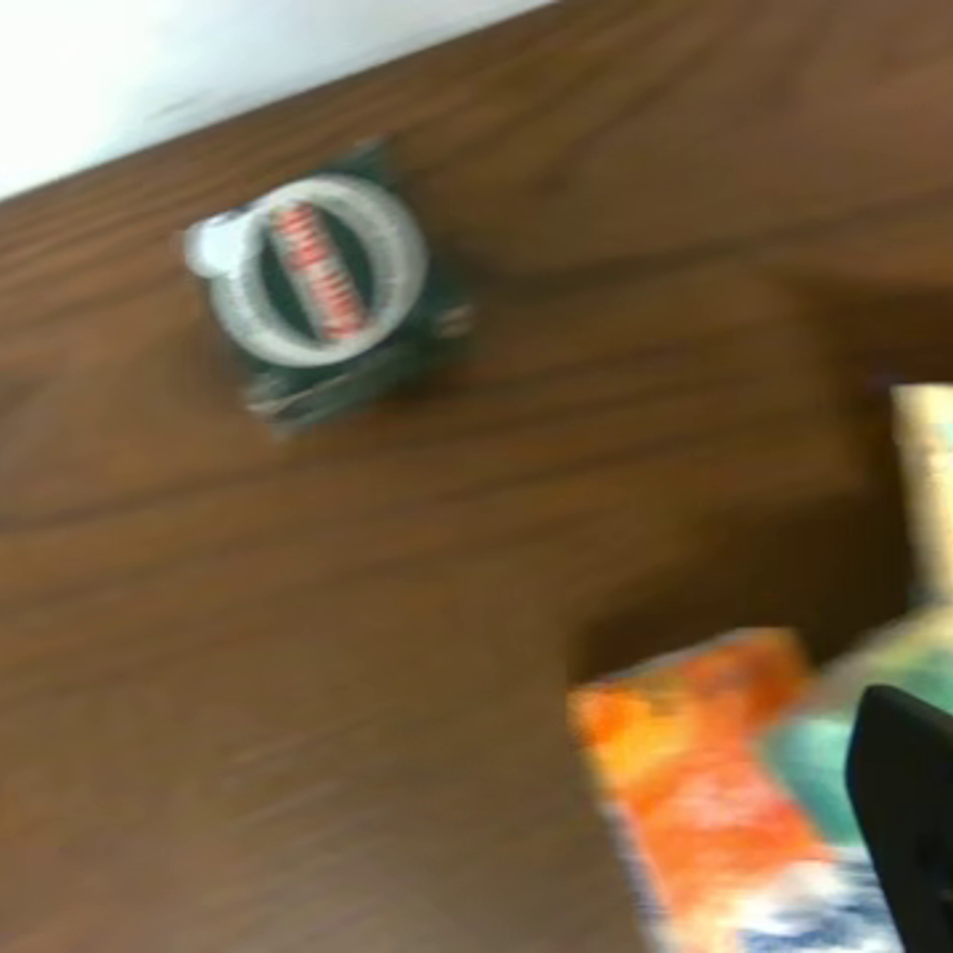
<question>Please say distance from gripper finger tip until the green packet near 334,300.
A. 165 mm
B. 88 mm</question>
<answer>A</answer>
